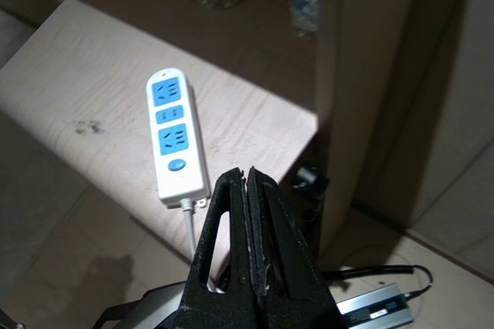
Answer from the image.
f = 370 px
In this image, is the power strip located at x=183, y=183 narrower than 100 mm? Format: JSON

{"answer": true}

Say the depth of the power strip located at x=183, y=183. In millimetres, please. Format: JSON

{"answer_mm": 392}

